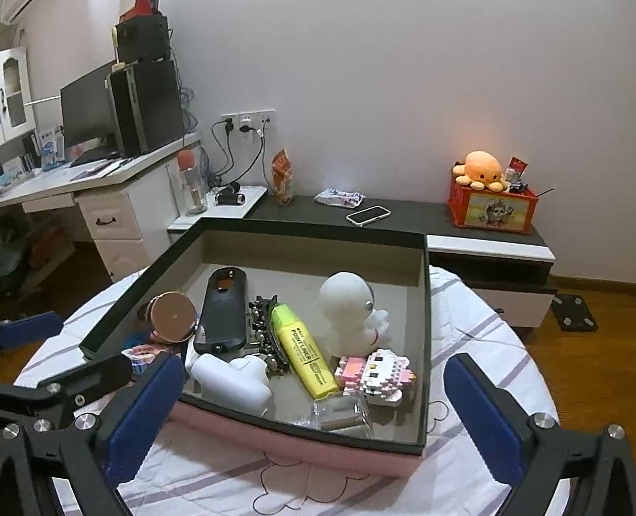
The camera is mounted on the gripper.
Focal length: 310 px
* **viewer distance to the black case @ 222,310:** 271 millimeters
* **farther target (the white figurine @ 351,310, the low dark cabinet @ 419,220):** the low dark cabinet
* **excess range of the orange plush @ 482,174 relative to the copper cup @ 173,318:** 707 millimeters
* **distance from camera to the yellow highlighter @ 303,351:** 251 millimeters
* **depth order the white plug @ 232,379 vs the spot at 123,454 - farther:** the white plug @ 232,379
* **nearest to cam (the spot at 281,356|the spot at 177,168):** the spot at 281,356
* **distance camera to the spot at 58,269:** 1744 millimeters
